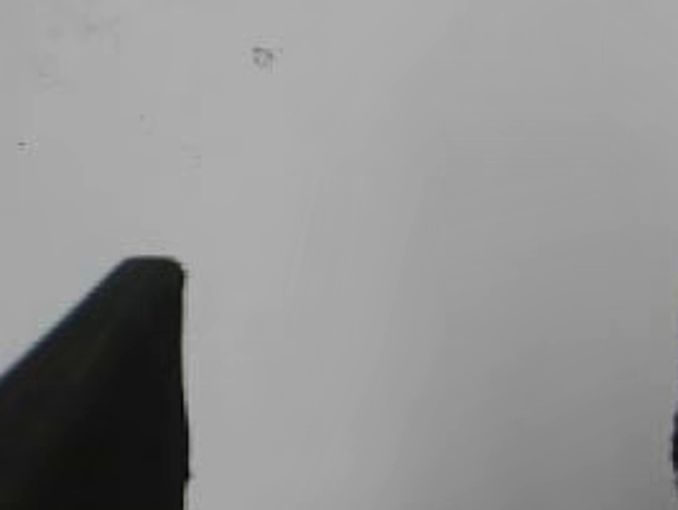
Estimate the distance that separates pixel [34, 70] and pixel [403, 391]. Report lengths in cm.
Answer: approx. 16.5 cm
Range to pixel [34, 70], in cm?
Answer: approx. 41.5 cm
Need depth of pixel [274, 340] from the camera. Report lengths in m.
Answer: approx. 0.362 m
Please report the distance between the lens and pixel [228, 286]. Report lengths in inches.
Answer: approx. 14.6 in
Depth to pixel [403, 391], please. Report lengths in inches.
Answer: approx. 13.8 in
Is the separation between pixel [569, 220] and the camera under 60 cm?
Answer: yes
